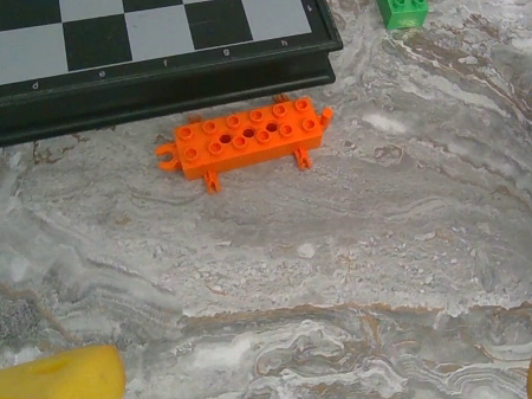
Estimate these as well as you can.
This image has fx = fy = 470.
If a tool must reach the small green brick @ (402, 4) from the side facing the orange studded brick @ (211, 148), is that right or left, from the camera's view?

left

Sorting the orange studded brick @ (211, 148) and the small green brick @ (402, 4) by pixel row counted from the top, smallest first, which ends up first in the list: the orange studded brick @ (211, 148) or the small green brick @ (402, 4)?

the small green brick

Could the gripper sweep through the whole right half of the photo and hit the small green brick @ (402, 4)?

yes

